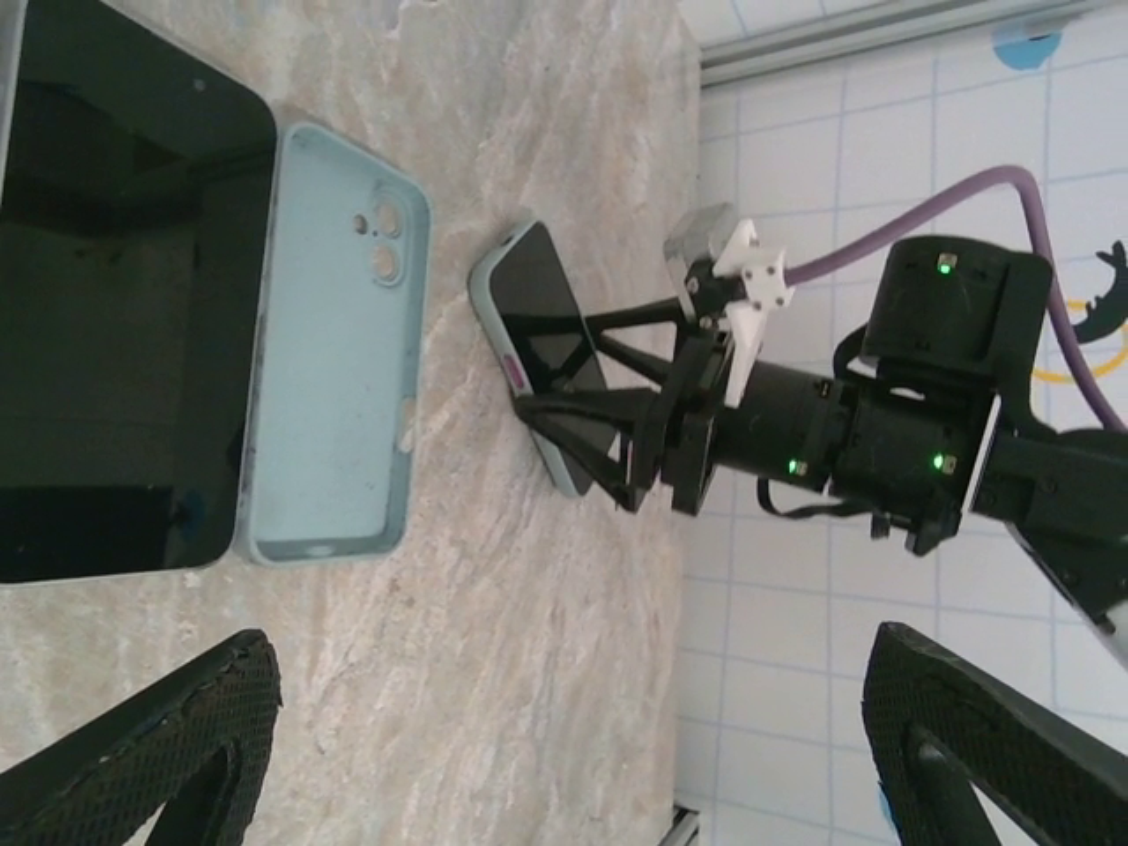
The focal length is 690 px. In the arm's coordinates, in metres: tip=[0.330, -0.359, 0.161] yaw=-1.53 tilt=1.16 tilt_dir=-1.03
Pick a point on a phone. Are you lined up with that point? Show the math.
Phone: pixel (519, 286)
Where the gripper would land if it went straight down: (21, 565)
Offset right in the image ≈ 0.216 m
Offset up in the image ≈ 0.097 m
Image right, in the arm's axes = (cos(yaw), sin(yaw)) = (cos(-1.53), sin(-1.53)) = (0.041, -0.999)
Image up, in the arm's axes = (-sin(yaw), cos(yaw)) = (0.999, 0.041)
Move = offset right × image right + offset up × image up = 0.216 × (0.041, -0.999) + 0.097 × (0.999, 0.041) = (0.106, -0.212) m
Target = tip + move = (0.330, -0.359) + (0.106, -0.212) = (0.436, -0.571) m
Distance to move = √(0.106² + (-0.212)²) = 0.237 m
Lined up (within 0.02 m)? 0.237 ≥ 0.02, so no
